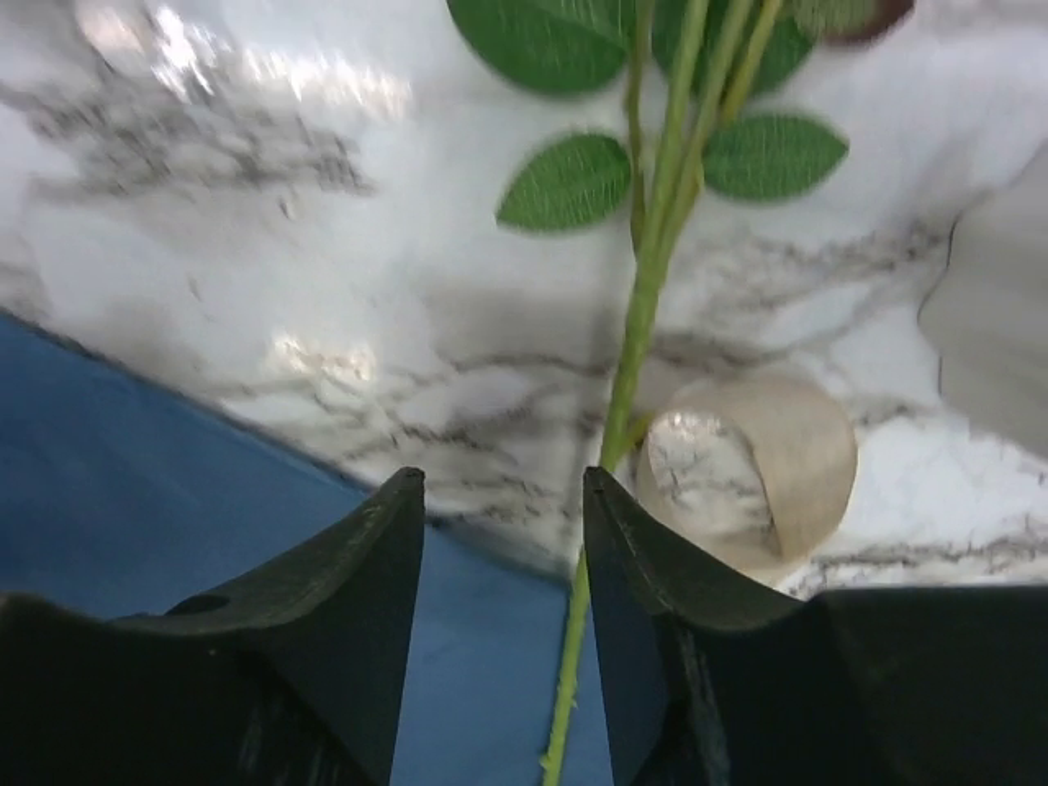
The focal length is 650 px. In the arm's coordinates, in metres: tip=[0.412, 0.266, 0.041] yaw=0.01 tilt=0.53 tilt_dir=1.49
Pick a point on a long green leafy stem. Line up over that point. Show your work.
Long green leafy stem: at (650, 279)
Spot straight below the gripper: (500, 443)
Gap right in the image ~ 0.036 m
Gap up in the image ~ 0.044 m
Image right, in the arm's axes = (cos(yaw), sin(yaw)) = (cos(0.01), sin(0.01)) = (1.000, 0.010)
Image up, in the arm's axes = (-sin(yaw), cos(yaw)) = (-0.010, 1.000)
Move = gap right * image right + gap up * image up = 0.036 * (1.000, 0.010) + 0.044 * (-0.010, 1.000) = (0.036, 0.044) m
Target = tip + move = (0.412, 0.266) + (0.036, 0.044) = (0.448, 0.310) m
Length of the move = sqrt(0.036**2 + 0.044**2) = 0.057 m
Lined up to begin with (within 0.02 m)? 0.057 >= 0.02, so no
